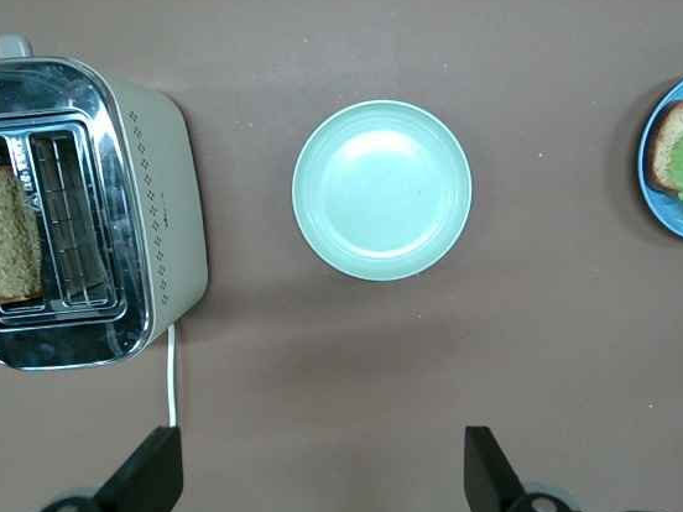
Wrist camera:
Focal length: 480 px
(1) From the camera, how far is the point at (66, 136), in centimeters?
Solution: 37.3 cm.
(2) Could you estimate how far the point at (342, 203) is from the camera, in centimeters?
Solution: Roughly 55.3 cm from the viewpoint.
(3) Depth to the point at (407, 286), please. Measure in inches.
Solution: The camera is 22.7 in from the point at (407, 286).
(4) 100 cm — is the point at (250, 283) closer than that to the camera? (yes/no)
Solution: Yes.
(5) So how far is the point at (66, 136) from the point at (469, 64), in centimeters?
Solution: About 40.7 cm apart.
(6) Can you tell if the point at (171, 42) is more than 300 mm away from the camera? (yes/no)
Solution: Yes.
